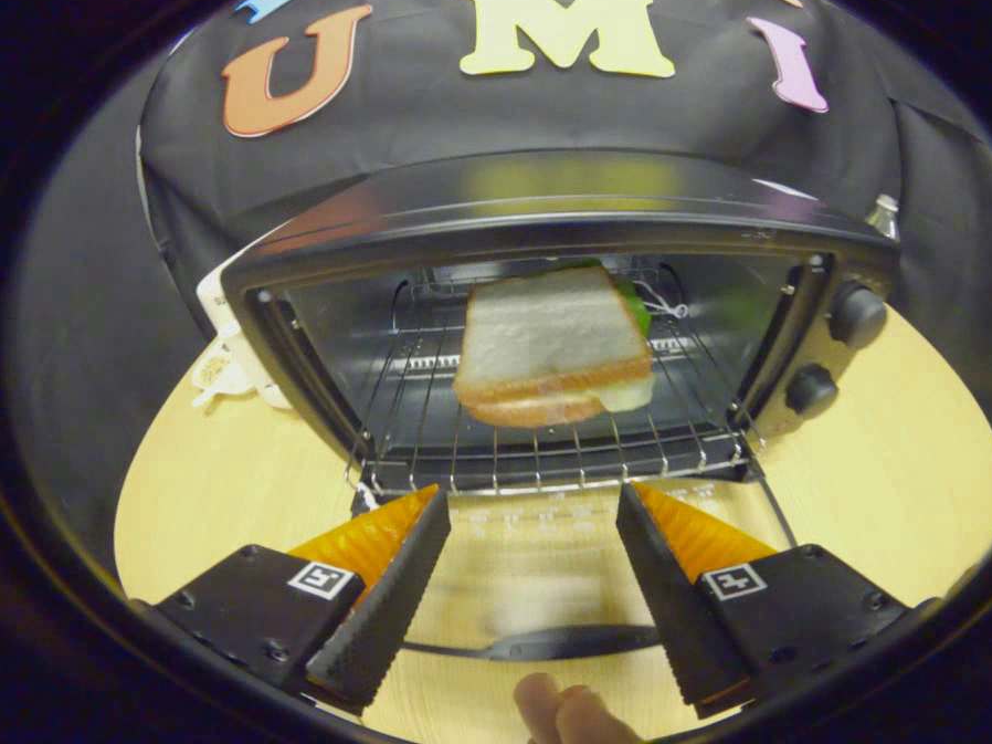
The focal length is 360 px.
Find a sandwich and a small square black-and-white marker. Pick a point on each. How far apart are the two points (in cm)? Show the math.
Sandwich: pixel (556, 358), depth ~ 17.5 cm
Small square black-and-white marker: pixel (732, 582), depth ~ 6.2 cm
Offset across the image ~ 7.4 cm
Depth offset = 17.5 - 6.2 = 11.3 cm
Distance = sqrt(offset across the image**2 + depth offset**2) = sqrt(7.4**2 + 11.3**2) = 13.5 cm
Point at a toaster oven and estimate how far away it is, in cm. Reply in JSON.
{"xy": [762, 275], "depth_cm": 15.8}
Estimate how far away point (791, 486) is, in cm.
19.2
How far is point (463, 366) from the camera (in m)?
0.180
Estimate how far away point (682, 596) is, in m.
0.068
